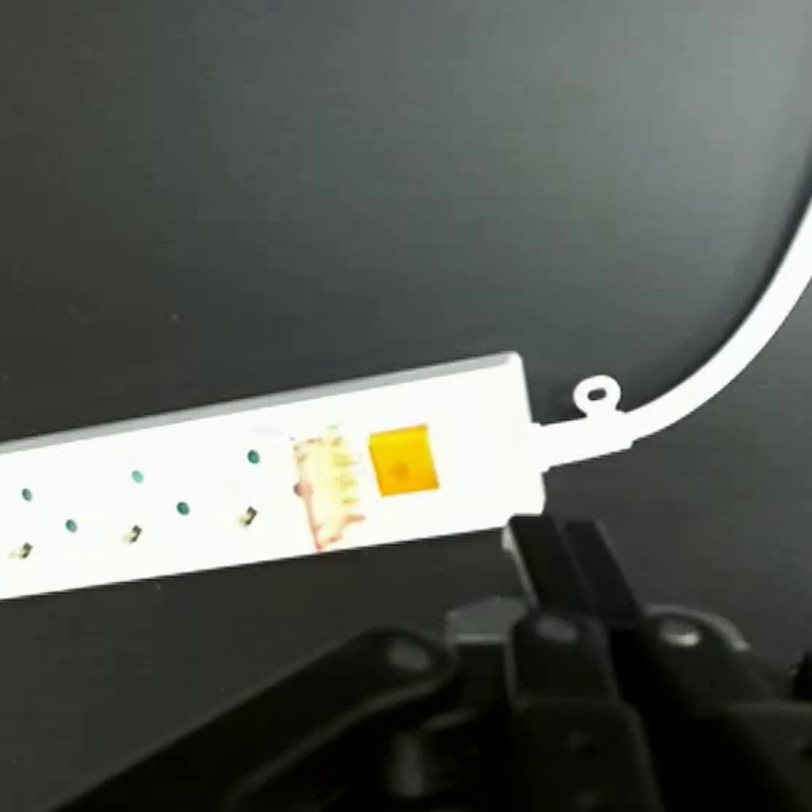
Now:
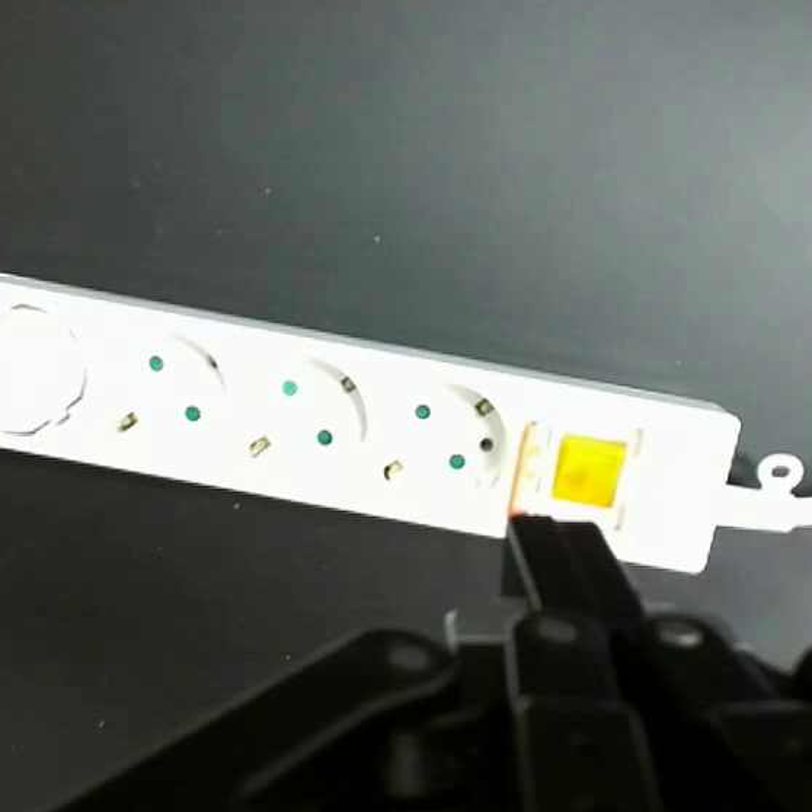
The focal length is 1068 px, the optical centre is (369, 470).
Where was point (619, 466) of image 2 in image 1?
[428, 447]
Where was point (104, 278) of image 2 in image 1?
out of view
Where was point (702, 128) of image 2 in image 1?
[406, 104]
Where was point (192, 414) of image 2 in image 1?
[71, 526]
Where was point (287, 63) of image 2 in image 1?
[40, 199]
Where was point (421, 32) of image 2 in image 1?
[133, 127]
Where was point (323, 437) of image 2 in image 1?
[182, 508]
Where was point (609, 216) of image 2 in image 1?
[358, 217]
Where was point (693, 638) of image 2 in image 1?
on the gripper
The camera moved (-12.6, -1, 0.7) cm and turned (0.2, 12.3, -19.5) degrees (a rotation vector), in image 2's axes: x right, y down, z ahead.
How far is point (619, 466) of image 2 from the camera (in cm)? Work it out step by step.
In image 1: (428, 447)
Lens distortion: small
With the camera's turn undone = (428, 447) rotated by (-0.2, -12.3, 19.5) degrees = (205, 433)
Parallax in x = 205 - 619 = -414 px
Pixels from centre = 205 - 369 = -164 px
Depth = (focal length * move right - pixels from centre * move ahead) / parallax = (1068 * (-12.6) - (-164) * 0.7) / (-414) = (-13456.8 - (-114.8)) / (-414) = -13342 / (-414) = 32.2 cm
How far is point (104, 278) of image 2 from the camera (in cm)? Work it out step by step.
In image 1: out of view, so can't triangulate
Depth: about 35.2 cm
